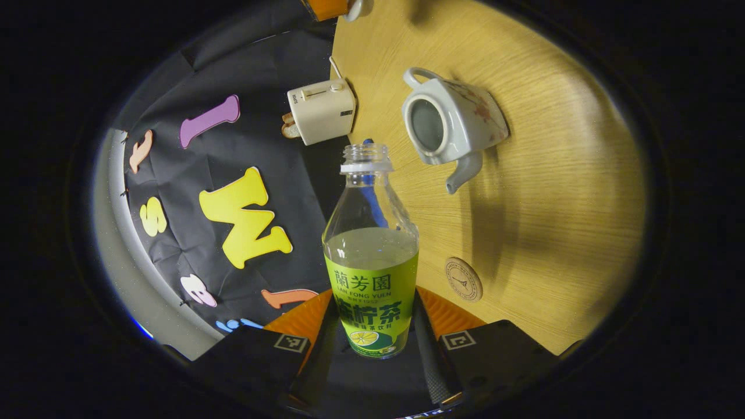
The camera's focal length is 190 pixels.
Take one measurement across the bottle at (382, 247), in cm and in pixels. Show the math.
True span ≈ 4.8 cm
Edges: (326, 260), (417, 240)
Span in pixels = √((417 − 326)² + (260 − 240)²) = 93 px
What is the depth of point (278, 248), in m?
0.573
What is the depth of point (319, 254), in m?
0.600
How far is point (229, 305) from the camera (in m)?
0.593
